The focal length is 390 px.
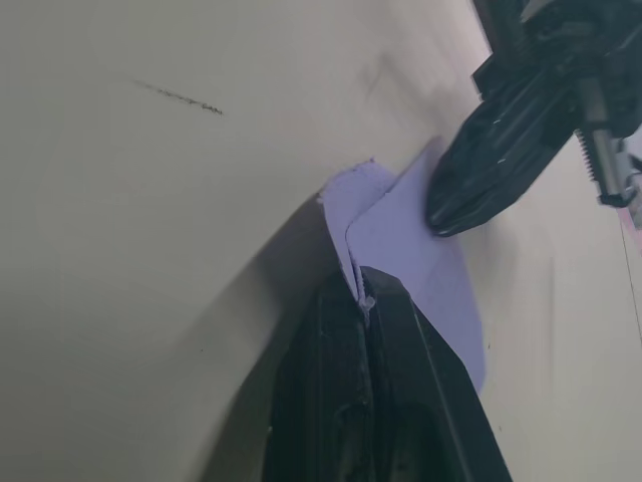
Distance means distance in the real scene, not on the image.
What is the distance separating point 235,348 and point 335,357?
0.025m

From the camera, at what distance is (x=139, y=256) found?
70 mm

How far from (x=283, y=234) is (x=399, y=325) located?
3.7 centimetres

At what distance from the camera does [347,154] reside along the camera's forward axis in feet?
0.392

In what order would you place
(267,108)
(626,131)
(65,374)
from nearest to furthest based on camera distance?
(65,374) → (267,108) → (626,131)

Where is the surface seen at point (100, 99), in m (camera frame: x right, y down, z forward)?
(-0.041, -0.026, 0.073)

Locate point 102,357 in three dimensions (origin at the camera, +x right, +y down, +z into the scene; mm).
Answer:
(-36, 20, 64)

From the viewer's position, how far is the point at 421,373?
0.202 ft

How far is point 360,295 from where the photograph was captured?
0.254 ft

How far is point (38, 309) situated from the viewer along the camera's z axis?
6.0 centimetres

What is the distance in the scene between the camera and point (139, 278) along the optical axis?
0.070 metres

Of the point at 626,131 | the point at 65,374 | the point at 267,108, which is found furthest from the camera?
the point at 626,131

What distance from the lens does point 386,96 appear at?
14.7cm

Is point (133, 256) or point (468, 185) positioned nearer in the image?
point (133, 256)

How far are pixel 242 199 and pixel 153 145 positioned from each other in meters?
0.021

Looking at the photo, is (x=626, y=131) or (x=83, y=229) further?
(x=626, y=131)

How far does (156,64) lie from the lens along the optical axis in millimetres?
83

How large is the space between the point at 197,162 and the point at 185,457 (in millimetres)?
57

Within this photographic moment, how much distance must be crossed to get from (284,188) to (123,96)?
0.040 metres

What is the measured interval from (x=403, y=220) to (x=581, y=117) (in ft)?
0.268

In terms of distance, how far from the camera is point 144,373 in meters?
0.067

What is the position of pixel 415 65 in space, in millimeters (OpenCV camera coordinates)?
(42, -76, 172)

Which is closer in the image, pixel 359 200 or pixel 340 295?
pixel 340 295
